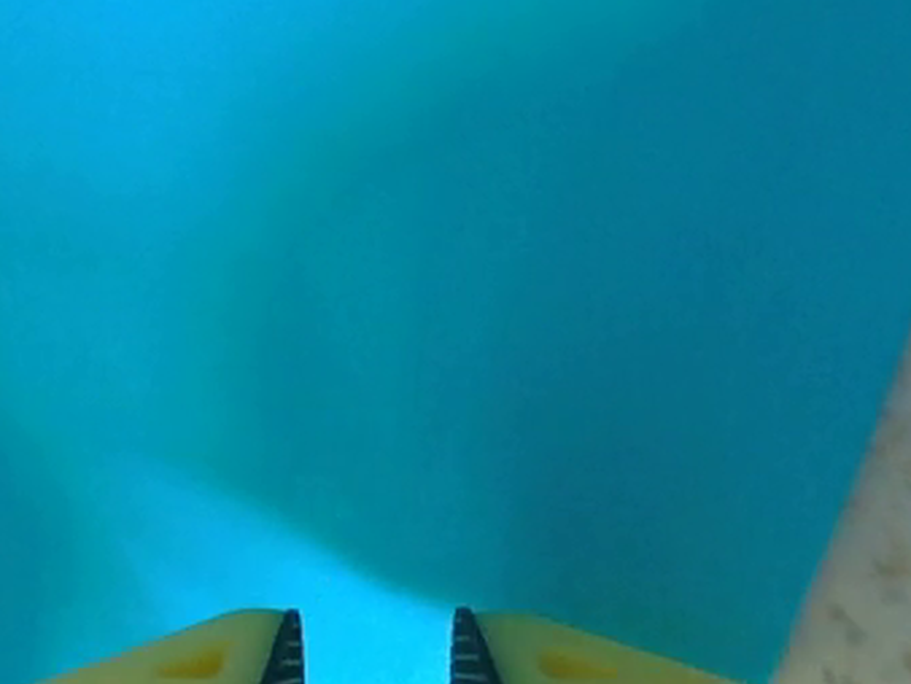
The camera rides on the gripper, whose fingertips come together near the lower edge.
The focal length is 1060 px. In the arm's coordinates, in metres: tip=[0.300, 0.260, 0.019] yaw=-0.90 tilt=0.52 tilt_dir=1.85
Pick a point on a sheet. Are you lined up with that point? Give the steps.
Sheet: pixel (521, 100)
Spot straight below the gripper: (433, 594)
Gap right in the picture ≈ 0.008 m
Gap up in the picture ≈ 0.049 m
Picture right, in the arm's axes = (cos(yaw), sin(yaw)) = (cos(-0.90), sin(-0.90)) = (0.622, -0.783)
Picture up, in the arm's axes = (-sin(yaw), cos(yaw)) = (0.783, 0.622)
Move = gap right × picture right + gap up × picture up = 0.008 × (0.622, -0.783) + 0.049 × (0.783, 0.622) = (0.043, 0.024) m
New position = tip + move = (0.300, 0.260) + (0.043, 0.024) = (0.343, 0.284) m
Distance to move = √(0.043² + 0.024²) = 0.049 m
Lined up (within 0.02 m)? 0.049 ≥ 0.02, so no
